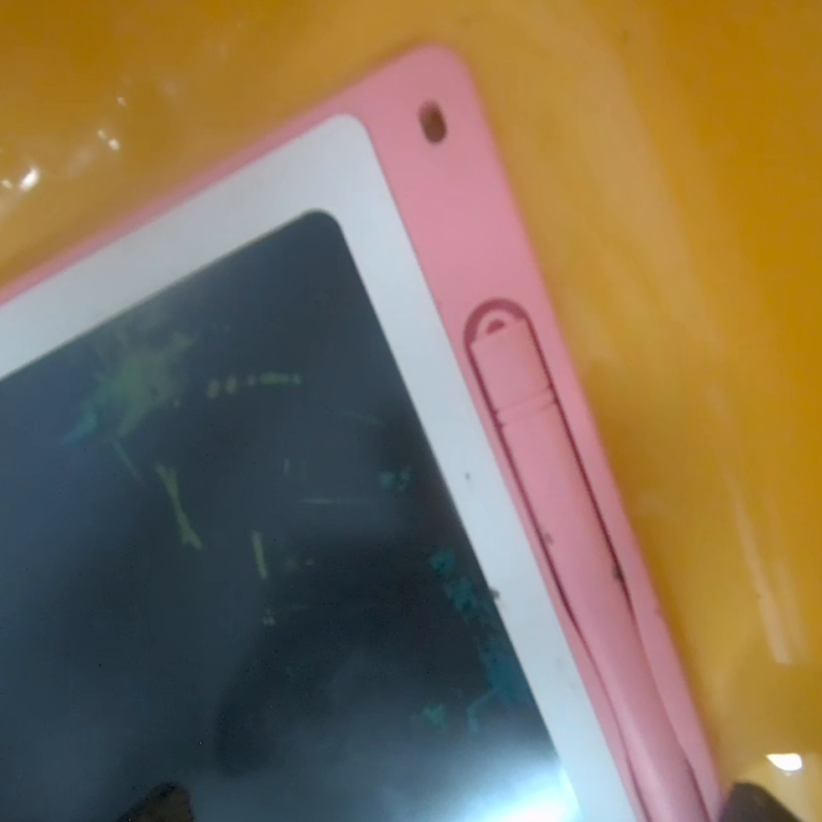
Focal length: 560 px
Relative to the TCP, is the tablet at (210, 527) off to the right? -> no
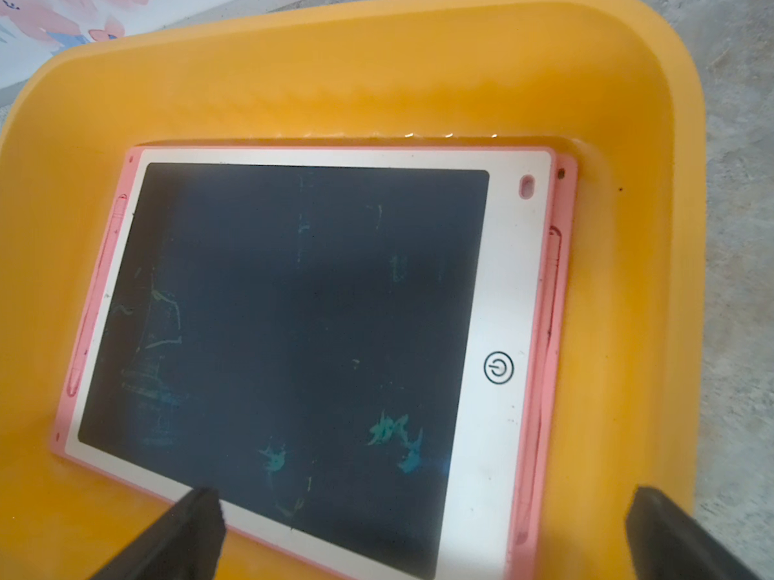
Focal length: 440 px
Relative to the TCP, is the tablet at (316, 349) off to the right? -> no
